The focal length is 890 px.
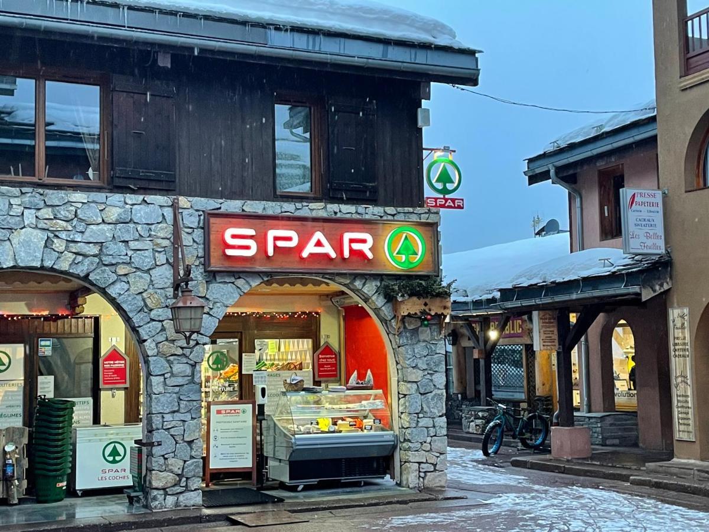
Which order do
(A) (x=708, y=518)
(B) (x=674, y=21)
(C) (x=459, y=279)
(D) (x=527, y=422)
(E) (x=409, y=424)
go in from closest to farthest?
1. (A) (x=708, y=518)
2. (E) (x=409, y=424)
3. (B) (x=674, y=21)
4. (D) (x=527, y=422)
5. (C) (x=459, y=279)

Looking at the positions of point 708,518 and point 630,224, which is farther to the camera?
point 630,224

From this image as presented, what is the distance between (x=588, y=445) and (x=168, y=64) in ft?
33.2

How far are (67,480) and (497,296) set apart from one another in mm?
10075

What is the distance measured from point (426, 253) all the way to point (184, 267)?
3605 millimetres

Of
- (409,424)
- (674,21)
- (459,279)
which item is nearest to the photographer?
(409,424)

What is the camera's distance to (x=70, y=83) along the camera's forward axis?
11.2m

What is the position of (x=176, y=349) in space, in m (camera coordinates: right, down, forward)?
(-2.25, 1.06, 11.27)

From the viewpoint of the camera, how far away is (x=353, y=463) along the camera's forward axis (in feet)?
41.0

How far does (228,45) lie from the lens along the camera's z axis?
1124 cm

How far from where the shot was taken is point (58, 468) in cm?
1154

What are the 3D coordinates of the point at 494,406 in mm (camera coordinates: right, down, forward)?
(3399, 3414, 21594)

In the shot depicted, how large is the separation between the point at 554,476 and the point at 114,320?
7614 millimetres

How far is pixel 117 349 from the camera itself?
13.7m

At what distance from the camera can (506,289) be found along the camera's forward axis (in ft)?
56.4

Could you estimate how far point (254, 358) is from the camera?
583 inches

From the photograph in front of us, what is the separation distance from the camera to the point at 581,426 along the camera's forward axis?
17188mm

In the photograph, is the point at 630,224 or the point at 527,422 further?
the point at 527,422

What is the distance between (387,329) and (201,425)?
9.51 feet

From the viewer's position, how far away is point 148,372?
11172 millimetres

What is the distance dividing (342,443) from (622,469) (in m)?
5.12

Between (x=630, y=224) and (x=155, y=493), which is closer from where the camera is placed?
(x=155, y=493)

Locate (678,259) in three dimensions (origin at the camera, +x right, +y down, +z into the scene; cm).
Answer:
(512, -10, 1403)
